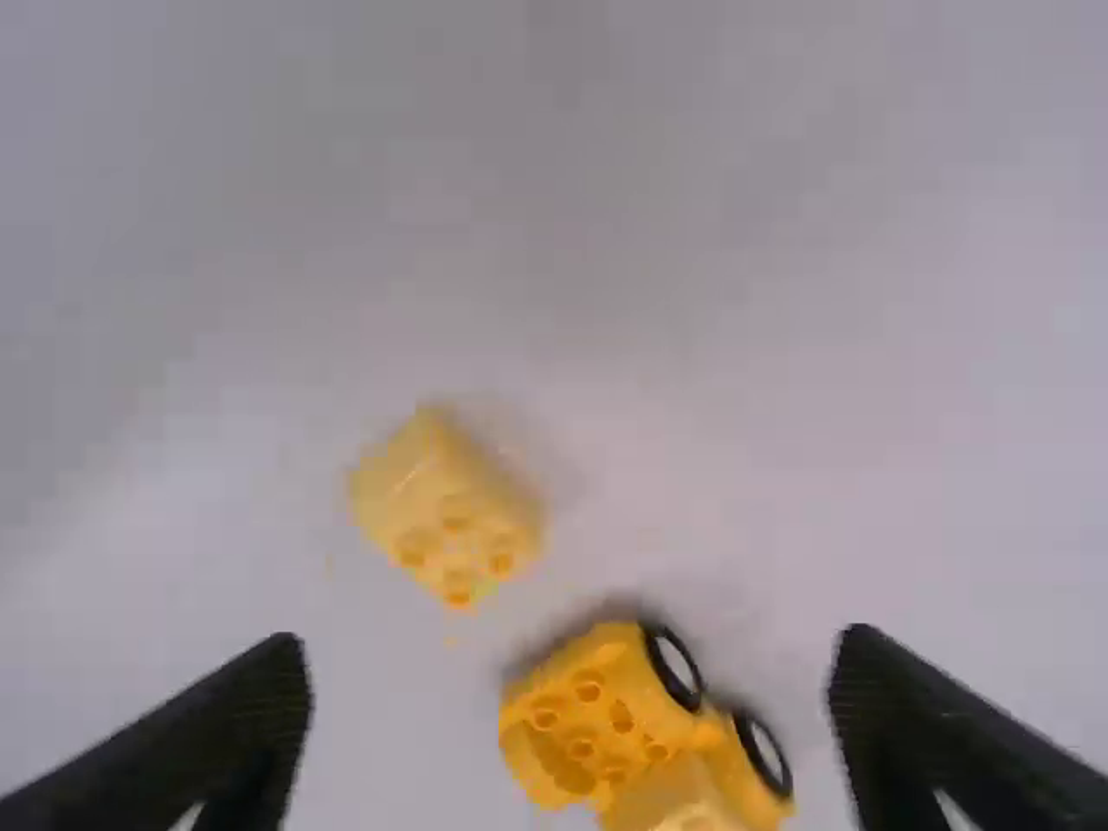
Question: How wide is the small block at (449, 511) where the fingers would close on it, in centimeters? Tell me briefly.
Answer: The small block at (449, 511) has a width of 4.9 centimeters.

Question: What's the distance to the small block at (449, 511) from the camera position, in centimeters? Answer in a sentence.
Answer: The small block at (449, 511) has a depth from the camera of 16.6 centimeters.

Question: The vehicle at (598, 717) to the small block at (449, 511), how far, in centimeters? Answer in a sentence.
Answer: A string stretched from the vehicle at (598, 717) to the small block at (449, 511) would measure 7.5 centimeters.

